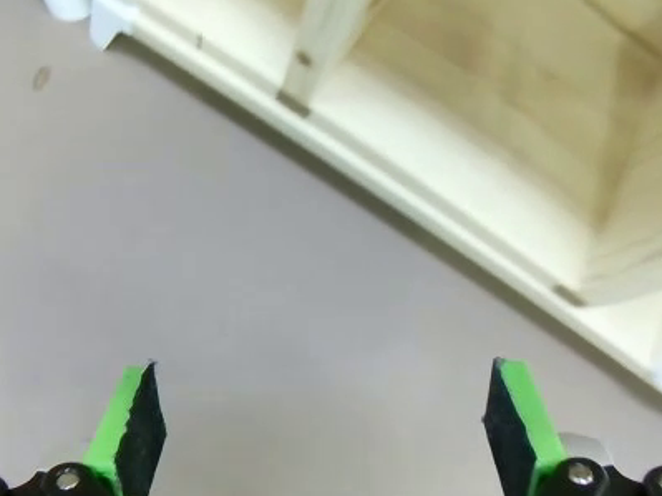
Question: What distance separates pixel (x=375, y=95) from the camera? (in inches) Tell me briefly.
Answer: Relative to the camera, pixel (x=375, y=95) sits at a depth of 12.7 in.

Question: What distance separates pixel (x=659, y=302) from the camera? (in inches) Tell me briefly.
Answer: Relative to the camera, pixel (x=659, y=302) sits at a depth of 13.9 in.

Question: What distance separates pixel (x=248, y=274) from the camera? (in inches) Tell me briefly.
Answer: Relative to the camera, pixel (x=248, y=274) sits at a depth of 13.9 in.

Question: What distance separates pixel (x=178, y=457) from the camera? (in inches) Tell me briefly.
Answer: Relative to the camera, pixel (x=178, y=457) sits at a depth of 12.7 in.

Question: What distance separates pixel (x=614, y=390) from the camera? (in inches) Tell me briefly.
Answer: Relative to the camera, pixel (x=614, y=390) sits at a depth of 15.3 in.

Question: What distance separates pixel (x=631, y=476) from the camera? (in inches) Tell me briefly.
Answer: Relative to the camera, pixel (x=631, y=476) sits at a depth of 15.0 in.

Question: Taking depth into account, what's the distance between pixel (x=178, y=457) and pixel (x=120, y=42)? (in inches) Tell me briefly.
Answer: From pixel (x=178, y=457) to pixel (x=120, y=42) it is 10.4 in.

